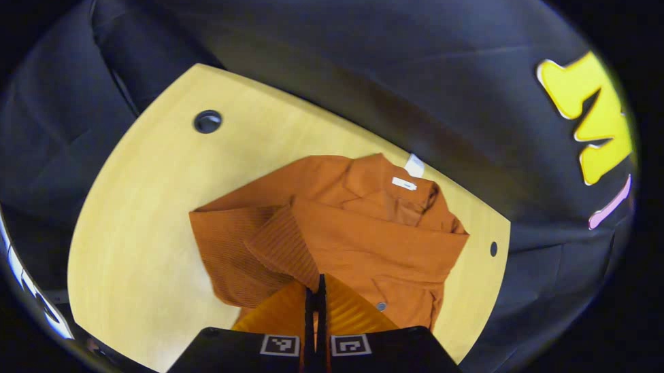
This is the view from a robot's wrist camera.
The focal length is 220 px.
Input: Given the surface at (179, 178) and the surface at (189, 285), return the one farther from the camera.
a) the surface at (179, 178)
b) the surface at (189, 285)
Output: a
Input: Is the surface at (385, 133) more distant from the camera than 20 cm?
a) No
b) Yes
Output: b
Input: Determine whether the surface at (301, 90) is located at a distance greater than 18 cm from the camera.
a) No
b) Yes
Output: b
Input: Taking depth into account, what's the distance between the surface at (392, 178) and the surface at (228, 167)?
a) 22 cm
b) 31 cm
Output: b
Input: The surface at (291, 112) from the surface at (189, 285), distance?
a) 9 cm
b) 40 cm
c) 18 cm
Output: b
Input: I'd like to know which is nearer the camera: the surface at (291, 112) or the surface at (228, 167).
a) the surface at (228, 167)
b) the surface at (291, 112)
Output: a
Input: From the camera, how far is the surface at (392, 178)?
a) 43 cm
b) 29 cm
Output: a
